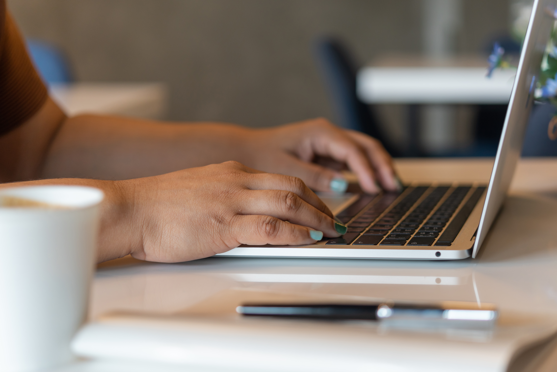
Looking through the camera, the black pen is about 540mm away.
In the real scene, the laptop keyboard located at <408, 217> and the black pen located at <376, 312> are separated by 229mm, point to point.
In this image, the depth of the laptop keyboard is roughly 758mm.
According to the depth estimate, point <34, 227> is 493mm from the camera.
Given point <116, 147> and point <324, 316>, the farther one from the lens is point <116, 147>.
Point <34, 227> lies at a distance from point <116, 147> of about 441mm.
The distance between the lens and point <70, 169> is 923mm.
